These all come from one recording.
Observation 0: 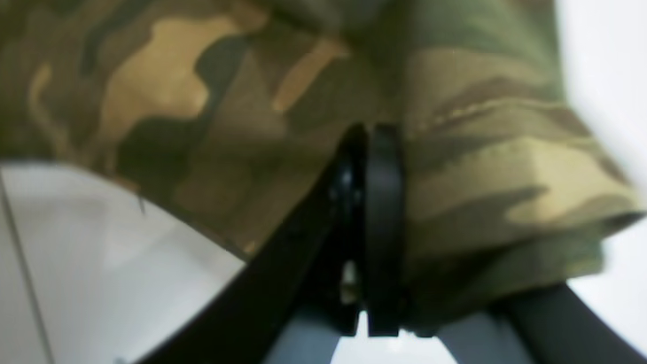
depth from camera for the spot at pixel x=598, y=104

136 millimeters.

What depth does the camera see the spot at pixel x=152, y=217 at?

152 millimeters.

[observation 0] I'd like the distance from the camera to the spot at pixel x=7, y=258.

157 millimeters.

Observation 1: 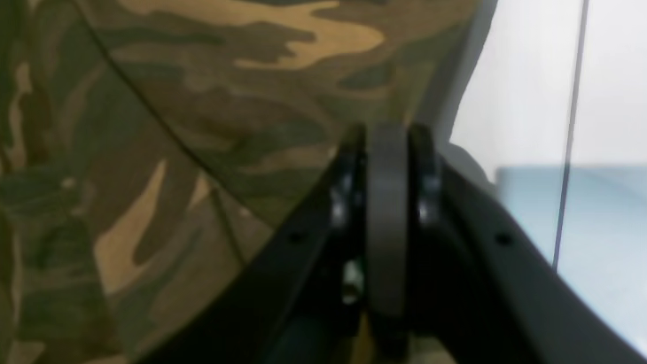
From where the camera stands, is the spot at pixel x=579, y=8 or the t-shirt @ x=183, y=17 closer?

The spot at pixel x=579, y=8.

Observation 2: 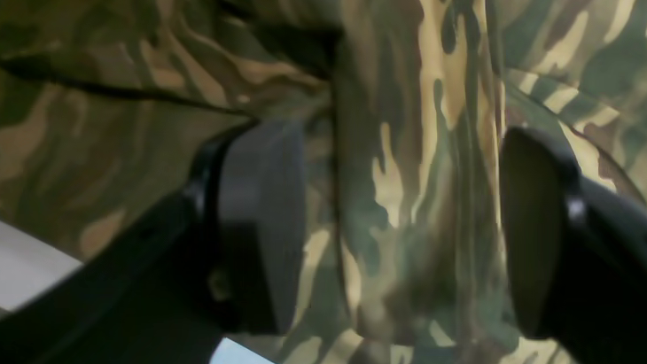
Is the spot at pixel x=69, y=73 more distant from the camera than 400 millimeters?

No.

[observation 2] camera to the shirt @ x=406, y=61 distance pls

148 millimeters.

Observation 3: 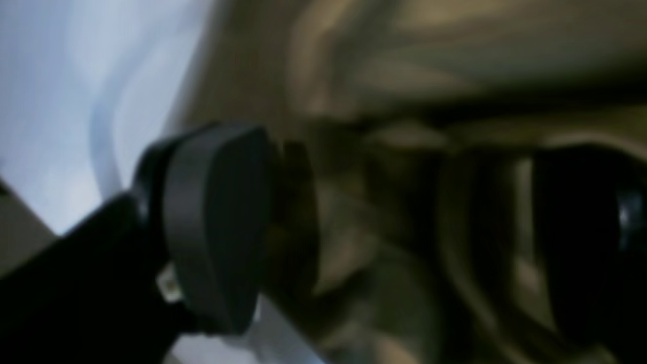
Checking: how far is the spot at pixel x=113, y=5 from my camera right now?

221 millimeters.

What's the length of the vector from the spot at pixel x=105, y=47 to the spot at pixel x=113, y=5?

18 millimeters.

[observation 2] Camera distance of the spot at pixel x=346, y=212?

157 millimeters.

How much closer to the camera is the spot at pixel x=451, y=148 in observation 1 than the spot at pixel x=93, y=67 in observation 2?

55 millimeters.

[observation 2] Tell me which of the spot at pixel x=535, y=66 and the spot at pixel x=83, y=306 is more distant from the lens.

The spot at pixel x=535, y=66.

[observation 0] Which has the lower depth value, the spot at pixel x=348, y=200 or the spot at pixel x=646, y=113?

The spot at pixel x=348, y=200.

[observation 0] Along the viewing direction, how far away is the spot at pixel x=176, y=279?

156 millimeters.

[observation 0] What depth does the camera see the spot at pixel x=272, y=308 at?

69 millimeters.

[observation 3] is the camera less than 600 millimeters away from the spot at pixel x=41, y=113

Yes.

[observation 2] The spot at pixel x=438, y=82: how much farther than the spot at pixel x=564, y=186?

80 millimeters.

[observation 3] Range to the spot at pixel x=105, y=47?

226 millimeters.

